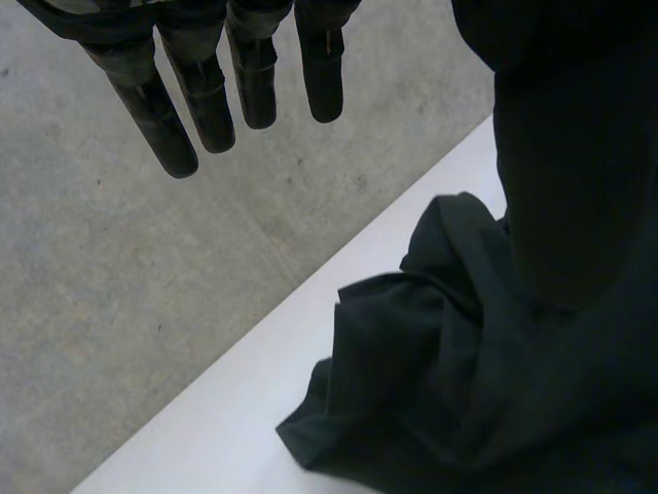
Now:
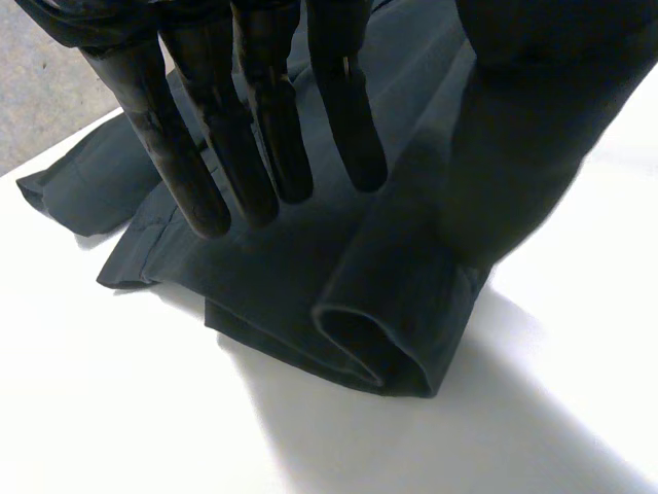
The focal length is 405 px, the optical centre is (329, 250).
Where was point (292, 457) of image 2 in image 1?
out of view
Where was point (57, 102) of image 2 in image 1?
[170, 359]
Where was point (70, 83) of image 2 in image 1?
[182, 338]
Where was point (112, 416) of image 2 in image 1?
out of view
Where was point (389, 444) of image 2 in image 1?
out of view
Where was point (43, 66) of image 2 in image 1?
[159, 328]
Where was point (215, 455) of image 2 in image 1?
out of view
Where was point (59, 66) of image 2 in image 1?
[172, 324]
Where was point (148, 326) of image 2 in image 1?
out of view
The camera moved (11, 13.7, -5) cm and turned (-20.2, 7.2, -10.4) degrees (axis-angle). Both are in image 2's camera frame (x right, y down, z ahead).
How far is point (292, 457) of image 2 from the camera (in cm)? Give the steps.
Same point in image 1: out of view, so can't triangulate
Depth by eye ≈ 22.7 cm
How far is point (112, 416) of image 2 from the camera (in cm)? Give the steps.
Same point in image 1: out of view, so can't triangulate
Depth by eye ≈ 27.7 cm
